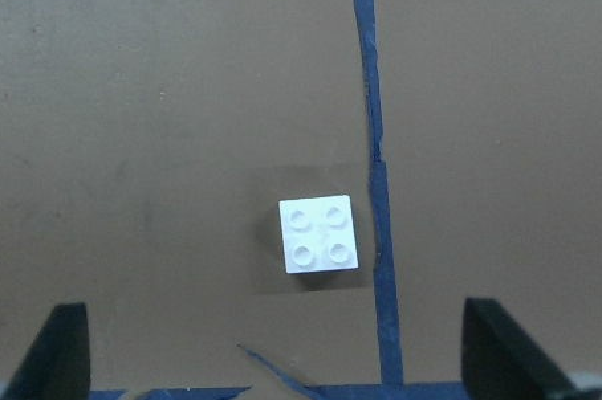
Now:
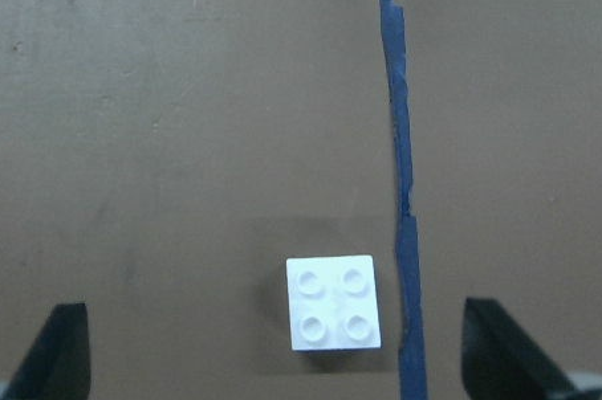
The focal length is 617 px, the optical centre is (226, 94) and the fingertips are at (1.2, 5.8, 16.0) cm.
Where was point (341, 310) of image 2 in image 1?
[325, 240]
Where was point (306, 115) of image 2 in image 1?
[292, 80]
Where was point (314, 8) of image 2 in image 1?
out of view
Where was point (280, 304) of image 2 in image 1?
[275, 237]
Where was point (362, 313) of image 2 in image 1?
[342, 241]
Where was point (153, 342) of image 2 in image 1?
[171, 274]
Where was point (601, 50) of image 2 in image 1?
[542, 15]
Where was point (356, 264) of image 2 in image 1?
[336, 202]
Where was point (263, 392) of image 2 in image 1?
[263, 308]
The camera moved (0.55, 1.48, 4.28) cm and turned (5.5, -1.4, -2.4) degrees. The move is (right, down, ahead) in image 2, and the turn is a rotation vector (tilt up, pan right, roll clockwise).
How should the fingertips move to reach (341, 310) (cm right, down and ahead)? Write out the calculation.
Same point in image 1: (325, 240)
Lens distortion: small
With the camera's turn undone = (325, 240) rotated by (-5.5, 1.4, 2.4) degrees = (336, 309)
Parallax in x = 336 - 341 = -5 px, too small to triangulate
Depth by eye ~ 22.2 cm
Right of the camera = (x - centre x) * depth / focal length = (341 - 226) * 22.2 / 617 = 4.1 cm
Down from the camera = (y - centre y) * depth / focal length = (310 - 94) * 22.2 / 617 = 7.8 cm
Offset = (right, down, depth) - fingertips = (4.1, 7.8, 22.2) - (1.2, 5.8, 16.0) = (2.9, 2.0, 6.2) cm
Is that point where the fingertips would close? no
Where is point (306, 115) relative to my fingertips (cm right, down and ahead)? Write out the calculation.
Same point in image 1: (292, 80)
Lens distortion: small
With the camera's turn undone = (292, 80) rotated by (-5.5, 1.4, 2.4) degrees = (307, 142)
Parallax in y = 142 - 115 = 27 px
Pixels from centre = 142 - 94 = 48 px
Depth = (focal length * move down - pixels from centre * move ahead) / parallax = (617 * 1.48 - 48 * 4.28) / 27 = (913.16 - 205.44) / 27 = 707.72 / 27 = 26.2 cm
Right of the camera = (x - centre x) * depth / focal length = (306 - 226) * 26.2 / 617 = 3.4 cm
Down from the camera = (y - centre y) * depth / focal length = (115 - 94) * 26.2 / 617 = 0.9 cm
Offset = (right, down, depth) - fingertips = (3.4, 0.9, 26.2) - (1.2, 5.8, 16.0) = (2.2, -4.9, 10.2) cm
Is that point where the fingertips would close? no
